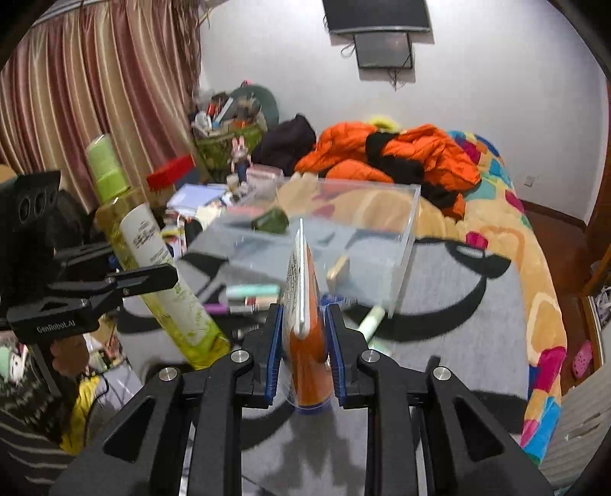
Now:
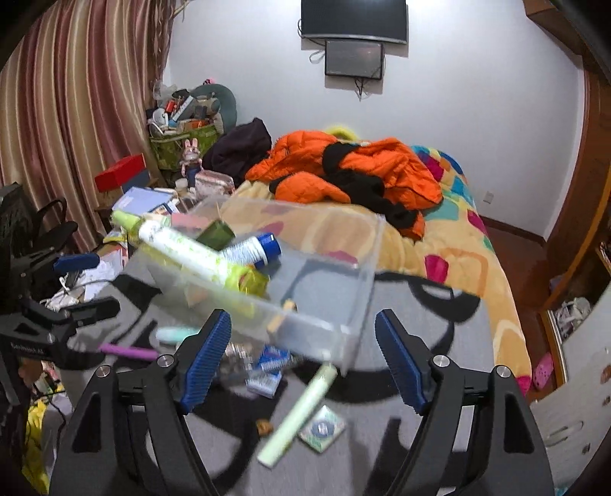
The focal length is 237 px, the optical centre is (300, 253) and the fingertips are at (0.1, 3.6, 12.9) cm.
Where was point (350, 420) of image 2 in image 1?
[396, 355]
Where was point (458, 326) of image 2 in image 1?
[490, 281]
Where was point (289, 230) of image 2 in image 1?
[340, 212]
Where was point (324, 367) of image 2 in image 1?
[374, 309]
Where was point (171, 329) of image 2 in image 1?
[239, 287]
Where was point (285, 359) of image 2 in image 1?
[341, 302]
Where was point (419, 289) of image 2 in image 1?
[454, 249]
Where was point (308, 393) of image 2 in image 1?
[360, 329]
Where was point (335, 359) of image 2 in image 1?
[383, 301]
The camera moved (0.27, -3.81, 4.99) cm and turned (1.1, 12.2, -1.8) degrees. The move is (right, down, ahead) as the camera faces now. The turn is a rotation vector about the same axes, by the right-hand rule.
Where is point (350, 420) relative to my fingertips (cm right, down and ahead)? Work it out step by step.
Same point in image 1: (396, 355)
Lens distortion: too large to triangulate
Depth by eye ≈ 16.4 cm
Right of the camera ≈ 4.3 cm
Down from the camera ≈ 14.5 cm
Offset = (right, down, depth) - fingertips = (4.3, 14.5, 16.4) - (0.1, 3.6, 12.9) = (4.2, 10.9, 3.5) cm
Between the fingers? no
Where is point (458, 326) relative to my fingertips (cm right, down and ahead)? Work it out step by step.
Same point in image 1: (490, 281)
Lens distortion: too large to triangulate
Depth by eye ≈ 21.7 cm
Right of the camera ≈ 18.1 cm
Down from the camera ≈ 8.4 cm
Offset = (right, down, depth) - fingertips = (18.1, 8.4, 21.7) - (0.1, 3.6, 12.9) = (18.0, 4.8, 8.8) cm
Between the fingers? no
